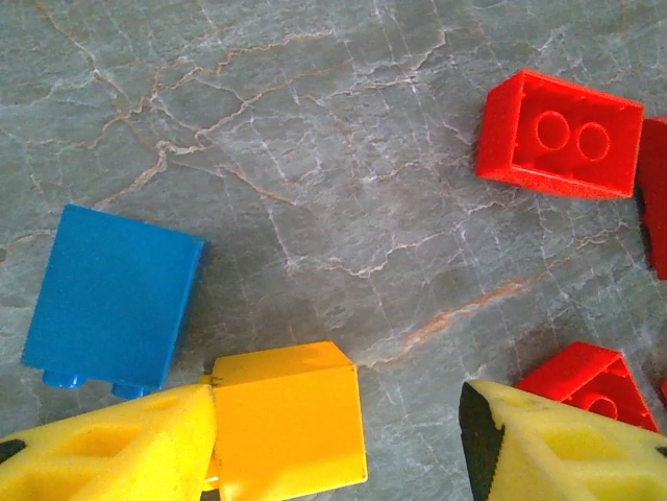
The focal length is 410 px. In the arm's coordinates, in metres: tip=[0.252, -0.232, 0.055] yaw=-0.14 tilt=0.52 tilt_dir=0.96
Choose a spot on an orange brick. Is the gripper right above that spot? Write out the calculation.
Orange brick: at (287, 419)
Where the gripper would land: (321, 386)
Error right in the image ≈ -0.009 m
Error up in the image ≈ -0.007 m
Image right, in the arm's axes = (cos(yaw), sin(yaw)) = (cos(-0.14), sin(-0.14)) = (0.990, -0.140)
Image up, in the arm's axes = (-sin(yaw), cos(yaw)) = (0.140, 0.990)
Move = error right × image right + error up × image up = -0.009 × (0.990, -0.140) + (-0.007) × (0.140, 0.990) = (-0.010, -0.006) m
Goal = tip + move = (0.252, -0.232) + (-0.010, -0.006) = (0.242, -0.238) m
Length of the move = √((-0.010)² + (-0.006)²) = 0.012 m
Lined up (within 0.02 m)? 0.012 < 0.02, so yes
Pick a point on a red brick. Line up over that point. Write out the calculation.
Red brick: at (563, 135)
Where the gripper would land: (321, 386)
Error right in the image ≈ 0.084 m
Error up in the image ≈ 0.071 m
Image right, in the arm's axes = (cos(yaw), sin(yaw)) = (cos(-0.14), sin(-0.14)) = (0.990, -0.140)
Image up, in the arm's axes = (-sin(yaw), cos(yaw)) = (0.140, 0.990)
Move = error right × image right + error up × image up = 0.084 × (0.990, -0.140) + 0.071 × (0.140, 0.990) = (0.093, 0.059) m
Goal = tip + move = (0.252, -0.232) + (0.093, 0.059) = (0.345, -0.173) m
Length of the move = √(0.093² + 0.059²) = 0.110 m
Lined up to begin with (within 0.02 m)? 0.110 ≥ 0.02, so no
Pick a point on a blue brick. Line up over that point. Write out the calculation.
Blue brick: at (116, 297)
Where the gripper would land: (321, 386)
Error right in the image ≈ -0.049 m
Error up in the image ≈ 0.024 m
Image right, in the arm's axes = (cos(yaw), sin(yaw)) = (cos(-0.14), sin(-0.14)) = (0.990, -0.140)
Image up, in the arm's axes = (-sin(yaw), cos(yaw)) = (0.140, 0.990)
Move = error right × image right + error up × image up = -0.049 × (0.990, -0.140) + 0.024 × (0.140, 0.990) = (-0.045, 0.031) m
Goal = tip + move = (0.252, -0.232) + (-0.045, 0.031) = (0.207, -0.201) m
Length of the move = √((-0.045)² + 0.031²) = 0.055 m
Lined up to begin with (within 0.02 m)? 0.055 ≥ 0.02, so no
